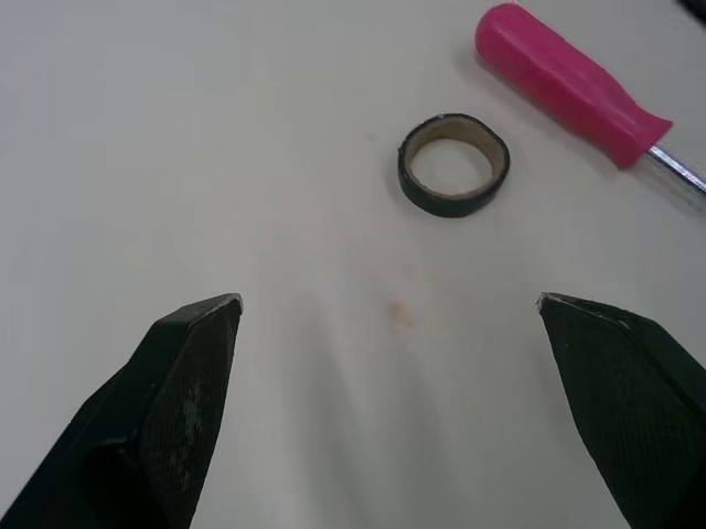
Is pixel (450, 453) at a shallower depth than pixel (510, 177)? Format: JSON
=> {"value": true}
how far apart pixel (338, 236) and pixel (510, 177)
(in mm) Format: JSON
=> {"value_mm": 75}
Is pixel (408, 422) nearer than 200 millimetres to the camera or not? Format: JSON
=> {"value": true}
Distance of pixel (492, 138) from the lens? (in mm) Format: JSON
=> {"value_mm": 172}
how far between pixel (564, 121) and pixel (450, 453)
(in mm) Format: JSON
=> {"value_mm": 142}
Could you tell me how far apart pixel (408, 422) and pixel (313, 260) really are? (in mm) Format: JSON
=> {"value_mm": 72}
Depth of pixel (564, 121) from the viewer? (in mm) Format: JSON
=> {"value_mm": 183}
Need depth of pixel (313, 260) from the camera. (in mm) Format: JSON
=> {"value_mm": 177}
